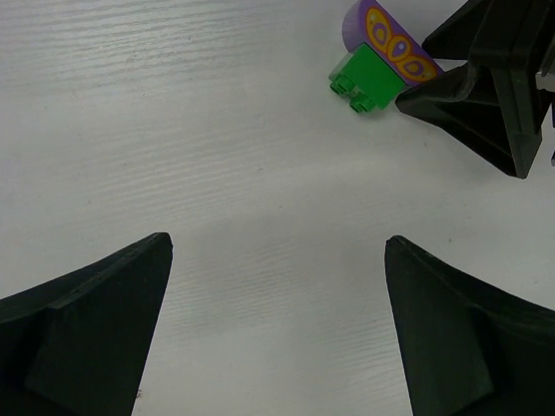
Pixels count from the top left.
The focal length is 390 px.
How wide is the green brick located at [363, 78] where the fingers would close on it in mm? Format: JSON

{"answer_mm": 35}

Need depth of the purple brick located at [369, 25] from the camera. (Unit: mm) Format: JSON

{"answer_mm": 200}

